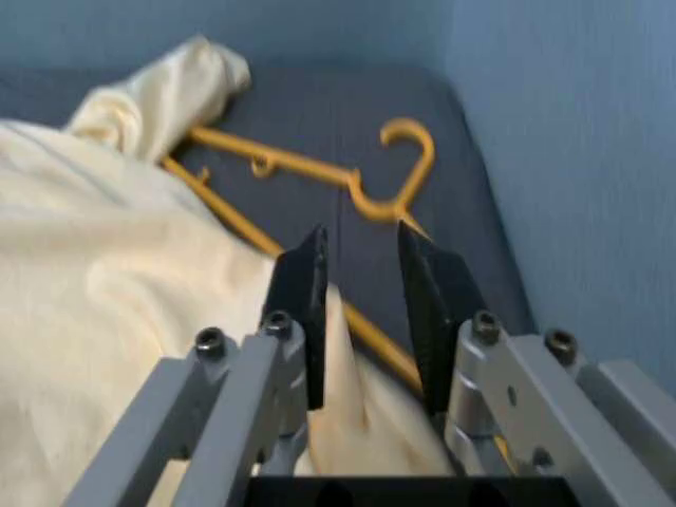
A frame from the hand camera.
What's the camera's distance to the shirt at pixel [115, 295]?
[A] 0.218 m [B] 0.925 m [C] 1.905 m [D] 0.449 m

[A]

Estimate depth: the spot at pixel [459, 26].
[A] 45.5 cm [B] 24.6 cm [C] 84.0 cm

[A]

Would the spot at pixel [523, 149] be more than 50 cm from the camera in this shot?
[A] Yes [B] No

[B]

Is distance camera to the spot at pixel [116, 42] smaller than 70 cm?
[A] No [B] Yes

[B]

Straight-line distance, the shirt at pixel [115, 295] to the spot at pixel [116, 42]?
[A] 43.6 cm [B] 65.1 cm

[A]

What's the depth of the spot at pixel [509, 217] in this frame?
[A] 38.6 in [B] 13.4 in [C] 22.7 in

[B]

